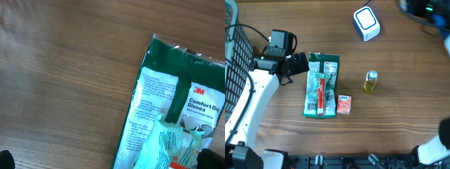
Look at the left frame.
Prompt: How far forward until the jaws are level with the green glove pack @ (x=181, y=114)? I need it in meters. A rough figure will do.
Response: 0.14 meters from the fingertips.

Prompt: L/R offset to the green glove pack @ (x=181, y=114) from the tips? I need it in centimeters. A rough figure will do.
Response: My estimate is 11 centimeters right.

